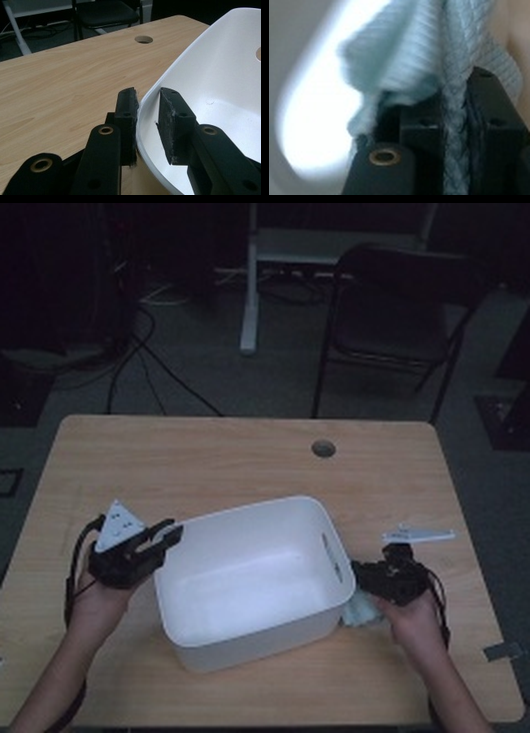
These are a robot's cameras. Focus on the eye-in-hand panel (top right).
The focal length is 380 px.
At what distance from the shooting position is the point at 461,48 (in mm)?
100

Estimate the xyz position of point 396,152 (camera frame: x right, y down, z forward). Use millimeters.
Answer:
(0, 10, 75)

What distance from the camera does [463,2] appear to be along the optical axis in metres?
0.10

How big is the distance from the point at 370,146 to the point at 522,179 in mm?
29

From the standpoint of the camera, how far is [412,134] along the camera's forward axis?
79 mm

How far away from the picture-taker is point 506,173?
0.250 ft

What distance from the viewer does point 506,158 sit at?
0.248 ft

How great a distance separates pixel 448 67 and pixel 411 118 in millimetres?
23

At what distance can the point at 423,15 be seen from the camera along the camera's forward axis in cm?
9.9

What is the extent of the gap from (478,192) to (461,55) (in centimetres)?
3.7

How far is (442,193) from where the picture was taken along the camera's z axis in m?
0.08

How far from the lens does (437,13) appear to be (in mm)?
102

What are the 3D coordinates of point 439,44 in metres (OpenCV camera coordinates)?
(0.010, -0.014, 0.097)

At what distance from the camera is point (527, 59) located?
7.39 inches

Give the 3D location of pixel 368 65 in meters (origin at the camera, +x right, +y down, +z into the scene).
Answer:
(-0.008, -0.009, 0.103)
